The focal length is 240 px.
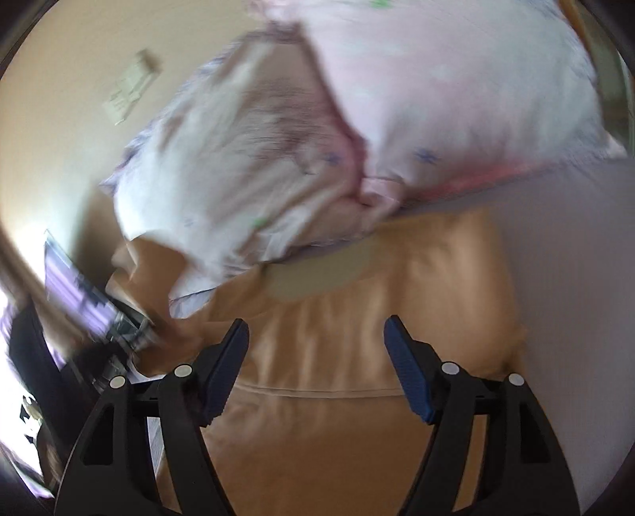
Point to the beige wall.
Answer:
[60, 119]

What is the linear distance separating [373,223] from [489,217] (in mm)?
145

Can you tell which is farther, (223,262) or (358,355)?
(223,262)

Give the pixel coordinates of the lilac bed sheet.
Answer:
[576,278]

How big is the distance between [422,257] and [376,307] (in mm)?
69

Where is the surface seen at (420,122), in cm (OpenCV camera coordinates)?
(10.9, -14.4, 21.3)

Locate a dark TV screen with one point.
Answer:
(79,286)

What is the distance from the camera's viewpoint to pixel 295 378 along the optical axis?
20.8cm

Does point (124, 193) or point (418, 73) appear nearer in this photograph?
point (418, 73)

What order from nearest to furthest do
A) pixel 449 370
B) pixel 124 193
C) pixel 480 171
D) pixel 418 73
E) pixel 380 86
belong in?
pixel 449 370
pixel 418 73
pixel 380 86
pixel 480 171
pixel 124 193

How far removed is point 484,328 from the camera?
14.5 centimetres

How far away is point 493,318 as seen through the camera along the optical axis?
0.473 ft

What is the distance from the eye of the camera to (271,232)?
1.076 ft

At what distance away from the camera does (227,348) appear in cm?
8.7

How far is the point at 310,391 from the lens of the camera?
0.627 ft

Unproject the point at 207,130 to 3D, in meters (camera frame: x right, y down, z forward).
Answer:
(-0.142, -0.164, 0.259)

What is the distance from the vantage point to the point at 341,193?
1.014ft

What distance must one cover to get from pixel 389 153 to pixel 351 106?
7.2cm

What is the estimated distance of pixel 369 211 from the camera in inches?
12.27

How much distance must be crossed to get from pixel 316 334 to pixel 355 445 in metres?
0.12
